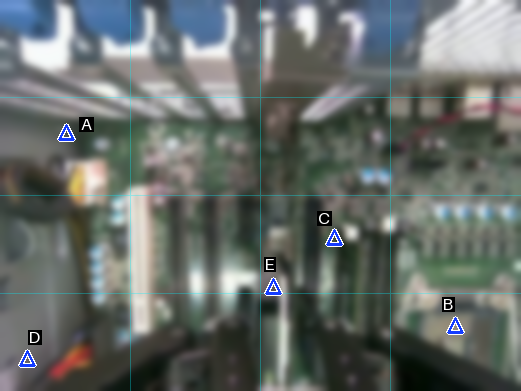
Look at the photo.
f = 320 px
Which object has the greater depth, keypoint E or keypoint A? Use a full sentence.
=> From the camera's viewpoint, the farther of keypoint E and keypoint A is keypoint A.
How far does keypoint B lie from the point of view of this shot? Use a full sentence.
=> In camera coordinates, keypoint B has a depth of 8.0 inches.
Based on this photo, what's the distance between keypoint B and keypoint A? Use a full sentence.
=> Between keypoint B and keypoint A, the distance is 10.4 inches.
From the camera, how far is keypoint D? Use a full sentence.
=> Relative to the camera, keypoint D sits at a depth of 6.0 inches.
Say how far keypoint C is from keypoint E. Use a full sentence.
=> From keypoint C to keypoint E it is 3.1 inches.
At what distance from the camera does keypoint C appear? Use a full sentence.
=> The image puts keypoint C at a depth of 7.7 inches.
